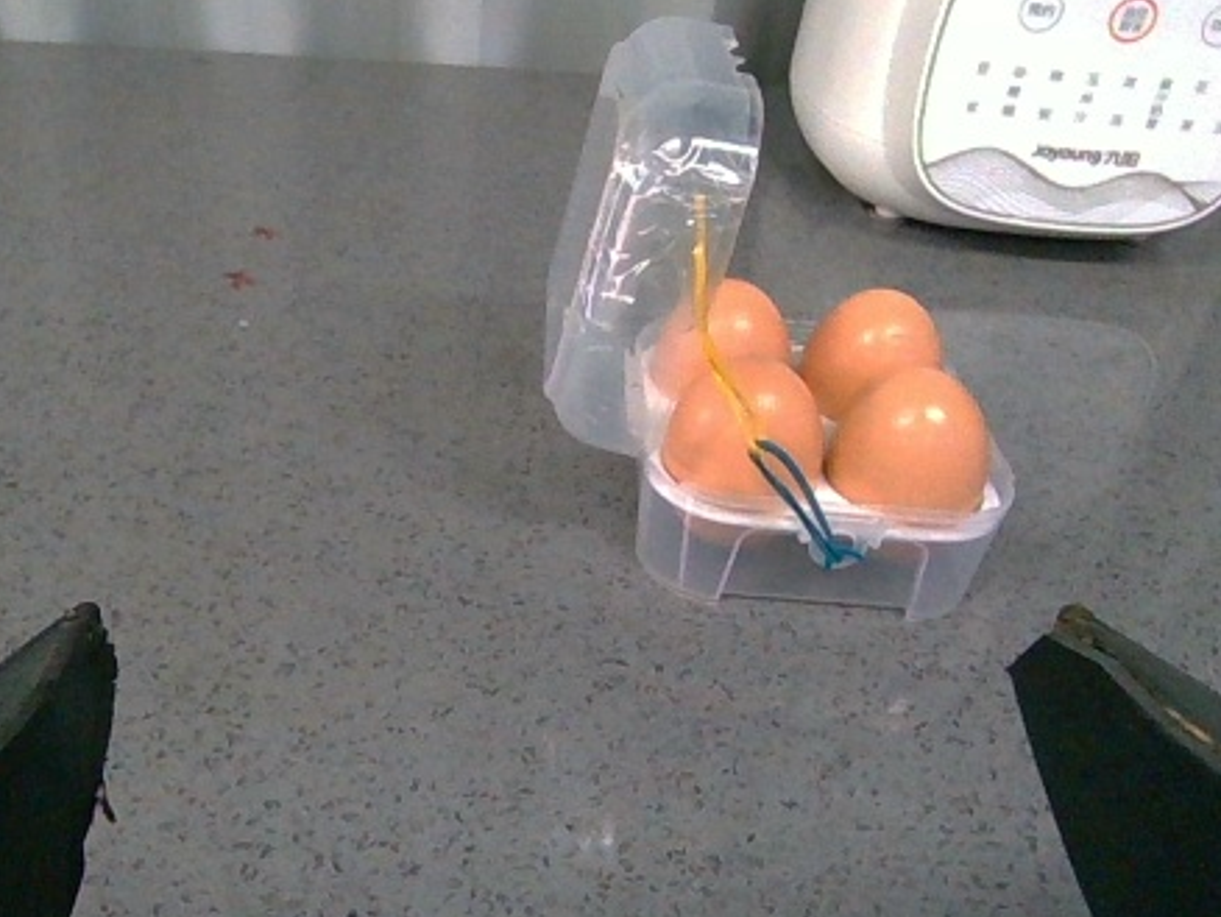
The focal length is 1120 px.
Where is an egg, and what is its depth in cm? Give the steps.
Position in the image: (910, 444)
Endpoints: (836, 435), (989, 442)
Size in pixels = √((989 − 836)² + (442 − 435)²) = 153 px
Real size ≈ 3.9 cm
Depth = focal length × real size ÷ size in pixels = 1120 × 3.9 ÷ 153 = 28.5 cm
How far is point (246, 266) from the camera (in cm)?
47.9
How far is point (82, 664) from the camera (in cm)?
9.3
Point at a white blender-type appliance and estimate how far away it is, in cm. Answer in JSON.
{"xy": [1066, 6], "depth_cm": 46.0}
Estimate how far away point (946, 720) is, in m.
0.278
